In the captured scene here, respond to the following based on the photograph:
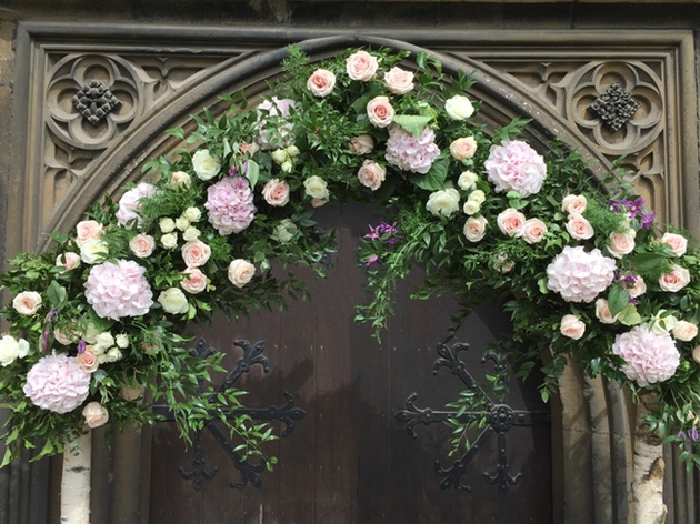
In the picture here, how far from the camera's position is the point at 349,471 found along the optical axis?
8.70 ft

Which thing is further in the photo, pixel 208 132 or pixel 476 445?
pixel 476 445

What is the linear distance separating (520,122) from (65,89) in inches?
64.1

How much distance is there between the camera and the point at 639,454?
2008 mm

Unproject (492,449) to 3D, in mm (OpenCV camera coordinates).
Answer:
(557, 730, 2672)

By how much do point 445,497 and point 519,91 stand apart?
1.57m

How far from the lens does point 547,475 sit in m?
2.65

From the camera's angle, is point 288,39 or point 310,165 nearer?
point 310,165

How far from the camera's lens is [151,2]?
2482 mm

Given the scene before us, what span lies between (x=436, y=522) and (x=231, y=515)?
78cm

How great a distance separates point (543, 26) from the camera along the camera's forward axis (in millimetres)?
2523

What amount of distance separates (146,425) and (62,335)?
0.79m

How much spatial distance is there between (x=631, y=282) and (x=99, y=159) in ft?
5.88

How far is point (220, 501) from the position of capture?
8.57 ft

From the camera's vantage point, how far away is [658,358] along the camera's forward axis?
1780 millimetres

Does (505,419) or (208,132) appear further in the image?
(505,419)

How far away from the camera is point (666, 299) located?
188 cm

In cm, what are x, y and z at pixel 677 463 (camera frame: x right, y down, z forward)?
(112, 69, 235)

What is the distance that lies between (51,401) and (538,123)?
1822 millimetres

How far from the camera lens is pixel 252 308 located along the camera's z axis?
2.09m

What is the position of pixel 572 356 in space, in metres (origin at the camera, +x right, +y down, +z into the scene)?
(0.68, 0.29, 2.10)
